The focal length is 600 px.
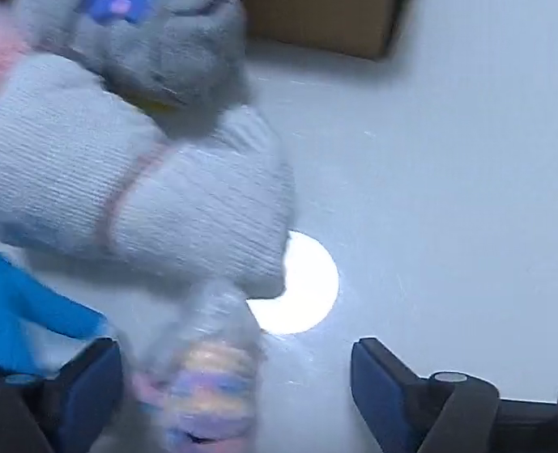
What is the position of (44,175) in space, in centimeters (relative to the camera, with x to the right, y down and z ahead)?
(-6.1, -1.3, 14.8)

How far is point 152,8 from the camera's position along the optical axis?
16.2cm

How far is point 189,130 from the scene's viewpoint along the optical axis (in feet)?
0.601

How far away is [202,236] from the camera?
0.155 metres

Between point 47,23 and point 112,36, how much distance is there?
0.024 metres

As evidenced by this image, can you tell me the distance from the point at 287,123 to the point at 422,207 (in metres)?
0.051

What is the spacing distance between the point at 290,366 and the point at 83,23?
11.9 cm

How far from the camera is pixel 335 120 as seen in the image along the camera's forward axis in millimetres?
194

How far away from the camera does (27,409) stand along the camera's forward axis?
82 mm

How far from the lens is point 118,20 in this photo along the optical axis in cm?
16.2

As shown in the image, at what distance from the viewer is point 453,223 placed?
185 mm

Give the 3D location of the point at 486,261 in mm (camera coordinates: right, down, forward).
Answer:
(65, 11, 181)

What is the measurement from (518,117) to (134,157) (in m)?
0.128

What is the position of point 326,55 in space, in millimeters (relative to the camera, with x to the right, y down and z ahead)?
(17, -58, 199)

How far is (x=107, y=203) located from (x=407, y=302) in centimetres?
9.2

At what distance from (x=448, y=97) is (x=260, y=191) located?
3.12 inches

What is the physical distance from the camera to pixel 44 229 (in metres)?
0.154

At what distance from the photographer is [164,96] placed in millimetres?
173
